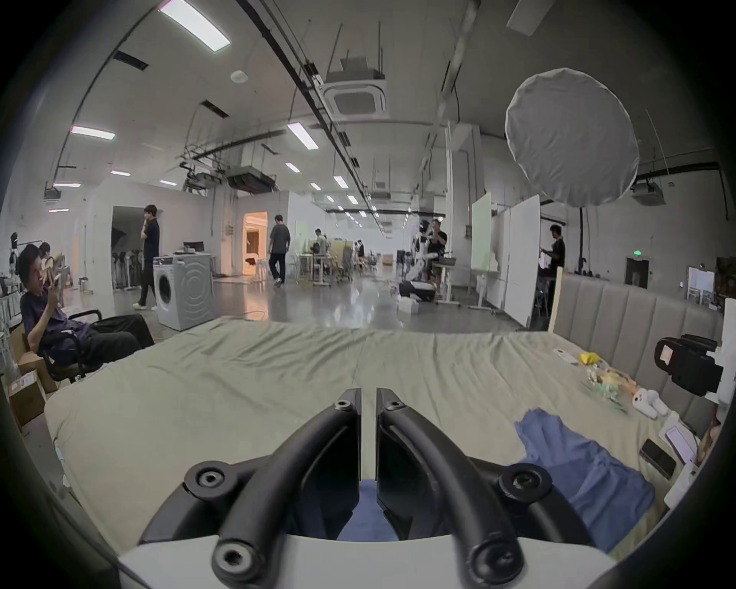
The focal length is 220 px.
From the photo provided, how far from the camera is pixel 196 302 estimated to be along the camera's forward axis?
2.046 m

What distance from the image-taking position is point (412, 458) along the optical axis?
0.061 metres

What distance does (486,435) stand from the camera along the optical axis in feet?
1.224

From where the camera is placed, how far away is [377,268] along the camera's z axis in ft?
23.021

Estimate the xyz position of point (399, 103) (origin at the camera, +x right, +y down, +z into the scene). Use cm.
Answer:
(78.8, -489.0, 411.2)

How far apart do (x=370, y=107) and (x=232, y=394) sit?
12.964ft

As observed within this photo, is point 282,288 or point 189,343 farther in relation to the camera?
point 282,288

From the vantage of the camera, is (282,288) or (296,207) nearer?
(282,288)

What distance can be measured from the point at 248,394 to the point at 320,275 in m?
5.208

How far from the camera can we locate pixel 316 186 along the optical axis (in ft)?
24.136

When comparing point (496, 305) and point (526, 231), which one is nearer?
point (526, 231)

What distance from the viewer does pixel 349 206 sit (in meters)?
7.668

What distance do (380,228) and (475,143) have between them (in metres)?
4.239

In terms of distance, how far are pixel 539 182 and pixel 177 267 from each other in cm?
320.4

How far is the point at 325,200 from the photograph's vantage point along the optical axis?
757.7 cm

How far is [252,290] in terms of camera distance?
4758mm

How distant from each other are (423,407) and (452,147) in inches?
215.40

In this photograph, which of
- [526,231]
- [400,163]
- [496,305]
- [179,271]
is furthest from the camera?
[400,163]

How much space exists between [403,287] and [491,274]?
1803mm

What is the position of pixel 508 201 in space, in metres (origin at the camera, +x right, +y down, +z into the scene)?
(4.475, -3.011, 5.633)

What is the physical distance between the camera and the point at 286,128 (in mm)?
3845

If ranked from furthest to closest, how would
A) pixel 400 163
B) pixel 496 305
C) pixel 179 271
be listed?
pixel 400 163
pixel 496 305
pixel 179 271

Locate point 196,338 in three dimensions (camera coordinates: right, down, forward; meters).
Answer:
(-0.768, 0.194, 0.766)
